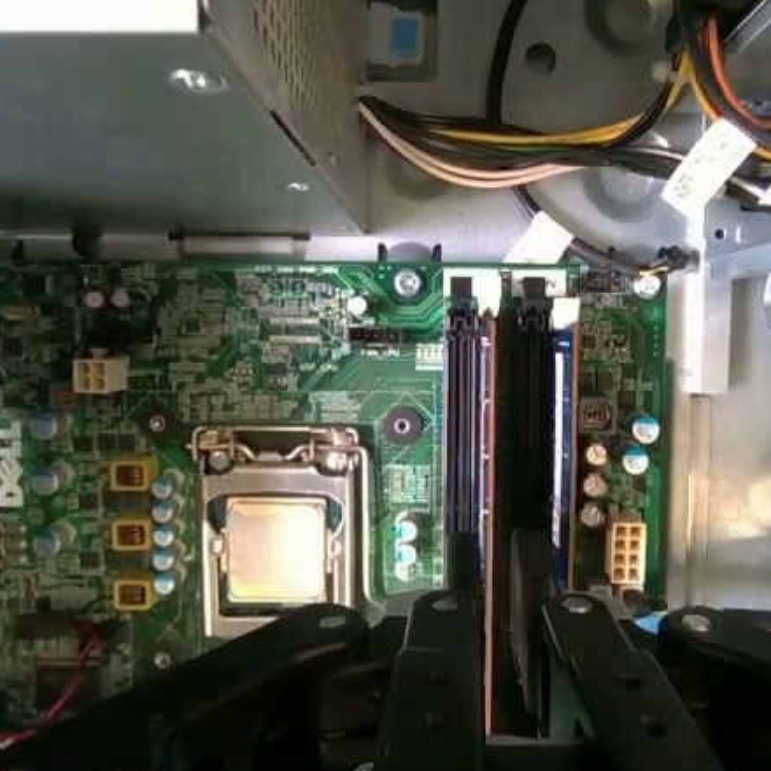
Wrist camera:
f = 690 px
<question>Is the square silver processor at (274, 565) small enough across to fit a 0.041 m opening? Reply YES or NO.</question>
<answer>YES</answer>
<question>What's the spatial distance between the motherboard at (149, 458) and the green circuit board at (300, 346)?</question>
<answer>~0.057 m</answer>
<question>Depth of the motherboard at (149, 458) from the viewer?</question>
<answer>~0.208 m</answer>
